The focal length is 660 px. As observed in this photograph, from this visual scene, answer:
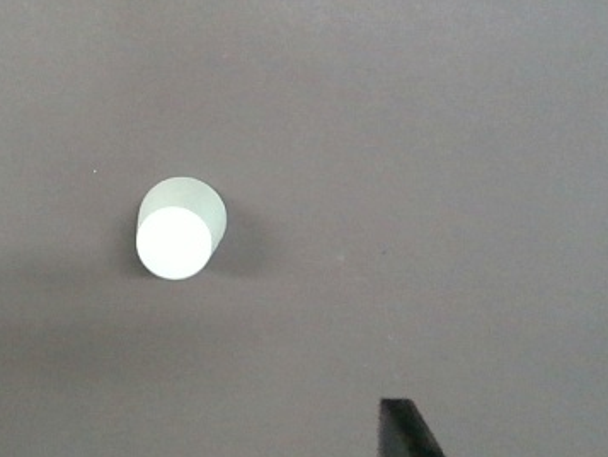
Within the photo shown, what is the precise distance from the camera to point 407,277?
23.78 inches

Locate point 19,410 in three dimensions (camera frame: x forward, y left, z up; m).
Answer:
(0.595, 0.265, -0.170)

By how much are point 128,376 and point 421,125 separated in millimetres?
344

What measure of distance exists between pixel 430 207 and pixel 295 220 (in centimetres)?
11.7

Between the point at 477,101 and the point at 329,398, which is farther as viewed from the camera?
the point at 329,398

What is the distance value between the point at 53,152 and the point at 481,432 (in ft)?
1.527

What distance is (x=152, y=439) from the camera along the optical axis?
61.6 centimetres

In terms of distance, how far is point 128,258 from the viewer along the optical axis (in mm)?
573

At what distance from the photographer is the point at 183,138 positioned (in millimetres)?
554

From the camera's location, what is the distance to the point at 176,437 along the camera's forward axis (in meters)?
0.618

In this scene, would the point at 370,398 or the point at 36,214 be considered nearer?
the point at 36,214

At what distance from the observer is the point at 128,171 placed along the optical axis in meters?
0.555

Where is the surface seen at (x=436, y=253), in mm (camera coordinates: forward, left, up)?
(602, -115, -21)

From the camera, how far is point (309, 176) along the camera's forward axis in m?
0.574

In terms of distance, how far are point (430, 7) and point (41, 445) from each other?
526 millimetres

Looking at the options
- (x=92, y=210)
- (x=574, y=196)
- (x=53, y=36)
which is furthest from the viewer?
(x=574, y=196)

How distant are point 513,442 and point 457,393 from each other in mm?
74

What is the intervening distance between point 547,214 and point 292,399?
28.0cm

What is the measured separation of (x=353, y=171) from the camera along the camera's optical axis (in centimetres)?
57.7

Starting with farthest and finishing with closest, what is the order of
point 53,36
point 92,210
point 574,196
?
point 574,196 > point 92,210 > point 53,36

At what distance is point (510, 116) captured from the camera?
580 millimetres

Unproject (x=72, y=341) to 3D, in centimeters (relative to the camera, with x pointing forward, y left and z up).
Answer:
(58.5, 21.1, -10.4)

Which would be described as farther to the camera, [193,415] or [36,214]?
[193,415]
